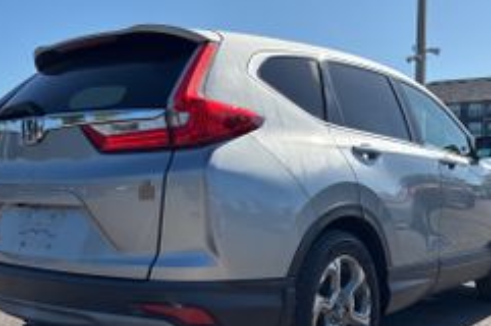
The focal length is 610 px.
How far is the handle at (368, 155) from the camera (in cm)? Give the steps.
Opposite edges: (351, 147), (379, 157)
True span ≈ 13.3 cm
Span in the image = sqrt((379 - 351)^2 + (157 - 147)^2) = 30 px
Distance from the camera = focal length * true span / span in the image = 610 * 13.3 / 30 = 270.4 cm
